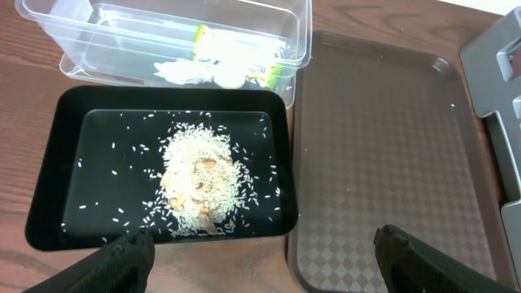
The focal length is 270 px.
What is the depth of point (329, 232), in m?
0.334
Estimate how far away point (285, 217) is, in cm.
32.6
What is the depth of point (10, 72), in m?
0.352
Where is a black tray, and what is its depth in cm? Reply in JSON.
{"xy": [102, 118], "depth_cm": 34.3}
